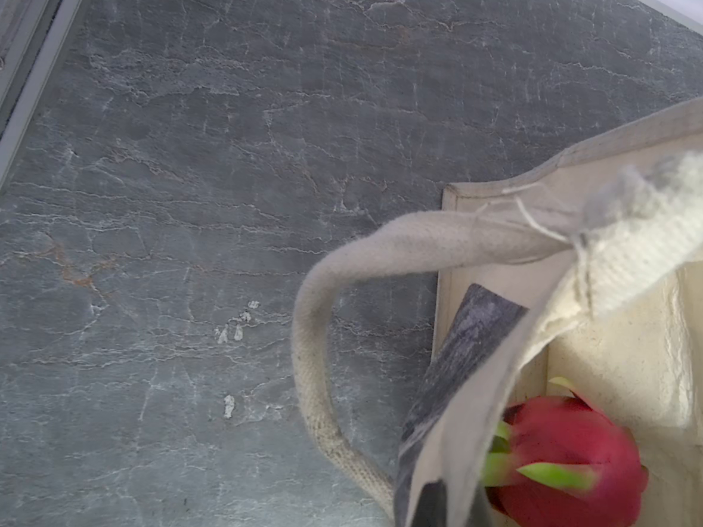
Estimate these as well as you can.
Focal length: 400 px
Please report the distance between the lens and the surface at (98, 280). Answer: 0.317 m from the camera.
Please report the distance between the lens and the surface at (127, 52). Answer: 0.347 m from the camera.
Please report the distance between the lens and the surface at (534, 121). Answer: 0.366 m from the camera.
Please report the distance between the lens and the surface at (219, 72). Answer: 0.349 m from the camera.
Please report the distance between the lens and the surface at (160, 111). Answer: 0.341 m from the camera.
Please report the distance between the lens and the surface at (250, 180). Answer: 0.336 m from the camera.
